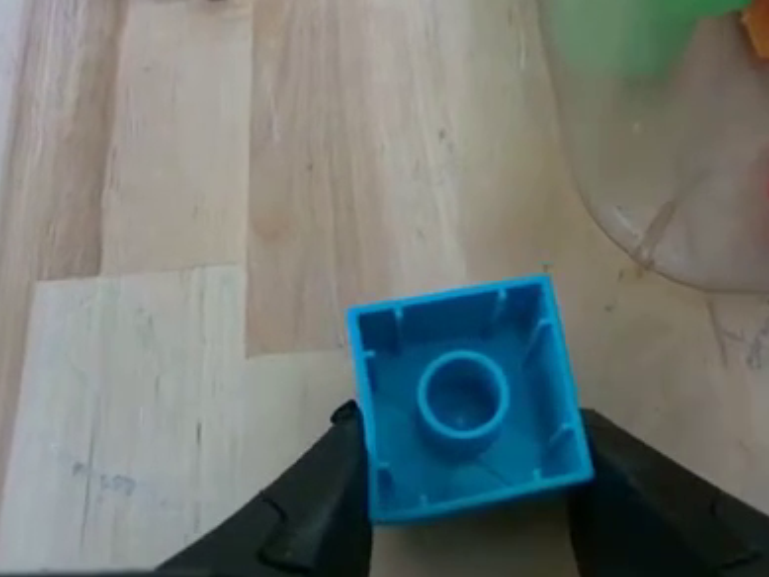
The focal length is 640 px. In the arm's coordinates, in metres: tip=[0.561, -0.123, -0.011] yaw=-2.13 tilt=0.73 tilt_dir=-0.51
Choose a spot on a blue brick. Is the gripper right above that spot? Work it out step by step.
Blue brick: pixel (465, 400)
Going straight down, the gripper lands at: (472, 437)
Gap right in the picture ≈ -0.001 m
Gap up in the picture ≈ 0.003 m
Picture right, in the arm's axes = (cos(yaw), sin(yaw)) = (cos(-2.13), sin(-2.13)) = (-0.531, -0.848)
Picture up, in the arm's axes = (-sin(yaw), cos(yaw)) = (0.848, -0.531)
Move = gap right × picture right + gap up × picture up = -0.001 × (-0.531, -0.848) + 0.003 × (0.848, -0.531) = (0.003, -0.001) m
Target = tip + move = (0.561, -0.123) + (0.003, -0.001) = (0.564, -0.124) m
Length of the move = √(0.003² + (-0.001)²) = 0.003 m
Lined up (within 0.02 m)? 0.003 < 0.02, so yes
